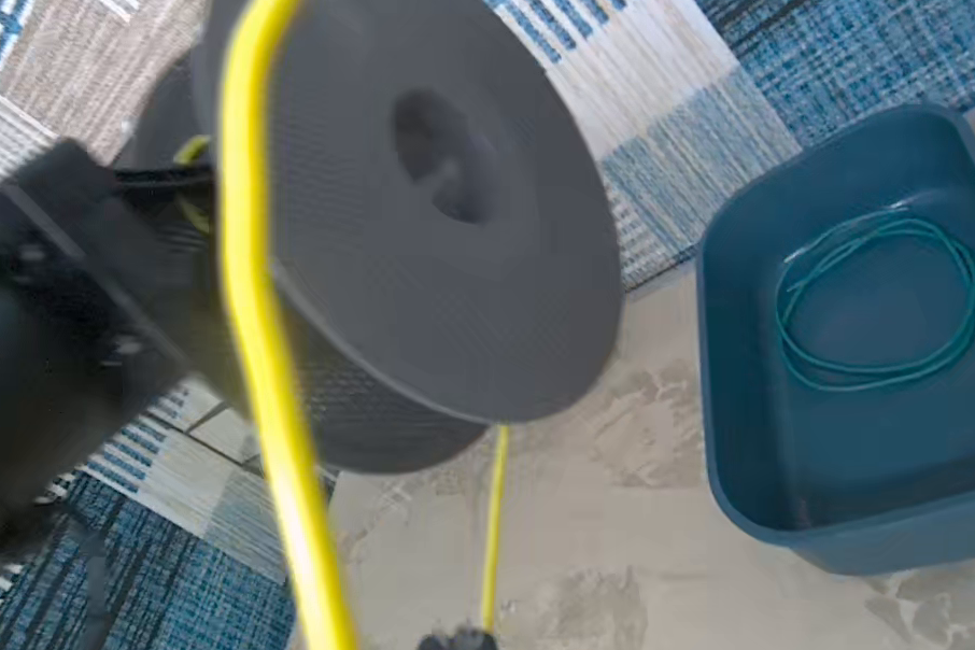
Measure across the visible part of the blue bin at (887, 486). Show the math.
Real size ≈ 24.6 cm
Opposite edges: (831, 137), (928, 565)
Size in the image = √((928 - 831)² + (565 - 137)²) = 439 px
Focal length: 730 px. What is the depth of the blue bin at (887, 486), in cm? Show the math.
Distance from the camera = focal length × real size / size in the image = 730 × 24.6 / 439 = 40.9 cm
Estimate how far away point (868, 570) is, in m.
0.351
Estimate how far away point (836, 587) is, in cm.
36.9
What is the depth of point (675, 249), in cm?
63.4
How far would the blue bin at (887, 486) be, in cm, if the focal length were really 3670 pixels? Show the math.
Distance from the camera = focal length × real size / size in the image = 3670 × 24.6 / 439 = 205.7 cm
